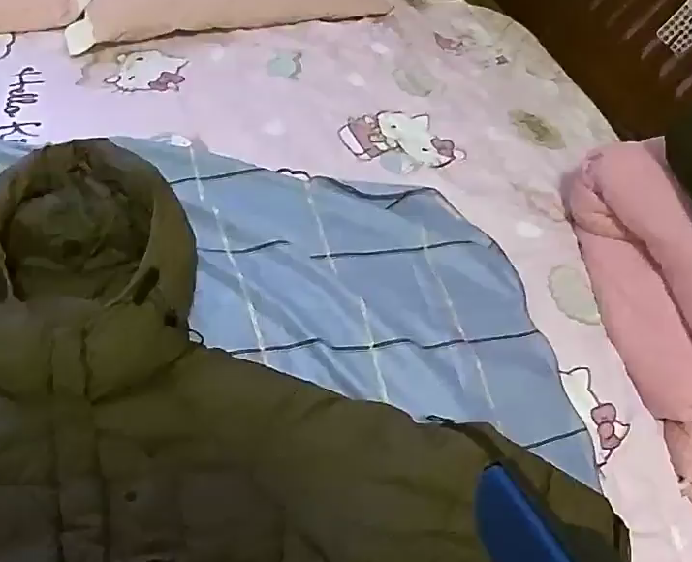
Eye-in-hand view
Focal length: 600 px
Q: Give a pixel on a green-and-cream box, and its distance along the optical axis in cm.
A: Not in this picture
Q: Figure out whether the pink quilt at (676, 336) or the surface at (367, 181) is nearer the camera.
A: pink quilt at (676, 336)
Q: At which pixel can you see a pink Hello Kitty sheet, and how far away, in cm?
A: (337, 84), 110.6 cm
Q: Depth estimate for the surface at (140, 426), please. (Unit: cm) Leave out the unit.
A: 58.1
